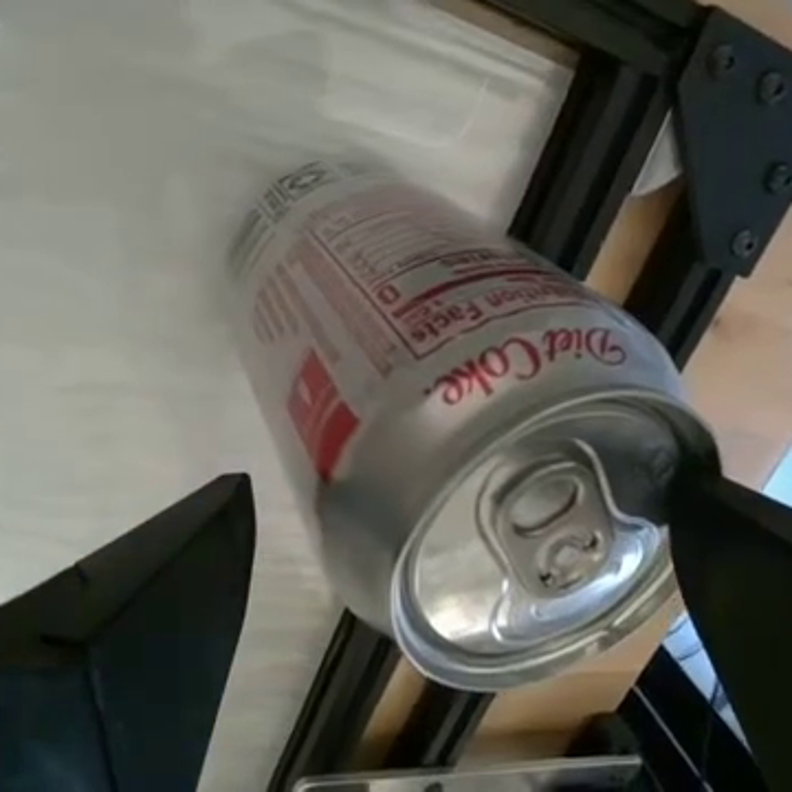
How far is the can near (487, 430) from my fingertips?
A. 0.211 metres B. 0.021 metres C. 0.046 metres D. 0.098 metres
B
To center the black frame rail near (678, 64) on the gripper's axis, what sideways and vertical motion is required?
A. left by 0.065 metres; down by 0.071 metres B. right by 0.065 metres; up by 0.071 metres C. right by 0.065 metres; down by 0.071 metres D. left by 0.065 metres; up by 0.071 metres
B
What distance along the pointing axis separates the jaws from the black frame rail near (678, 64)?
A. 0.023 metres B. 0.110 metres C. 0.050 metres D. 0.010 metres
B
